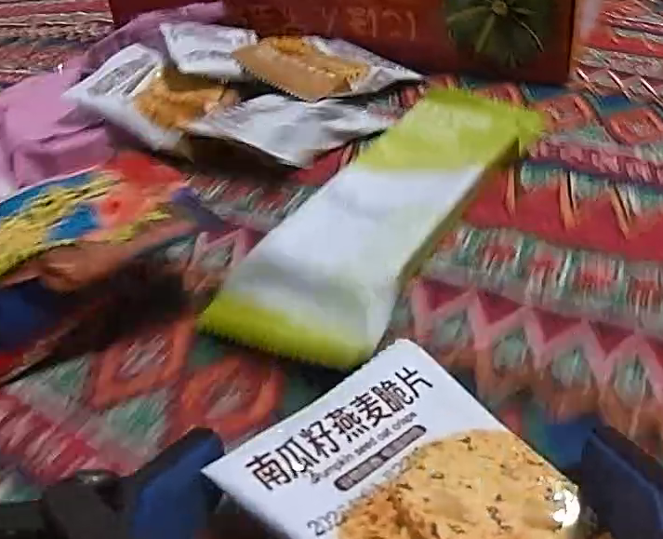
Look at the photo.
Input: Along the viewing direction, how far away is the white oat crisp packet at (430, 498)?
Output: Approximately 11.7 cm
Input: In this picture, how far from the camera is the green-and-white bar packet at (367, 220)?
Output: Approximately 21.2 cm
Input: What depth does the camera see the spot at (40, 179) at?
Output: Approximately 29.2 cm
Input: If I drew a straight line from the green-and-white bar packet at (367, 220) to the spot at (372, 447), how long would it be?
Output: Approximately 9.6 cm
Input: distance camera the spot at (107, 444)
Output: Approximately 17.7 cm
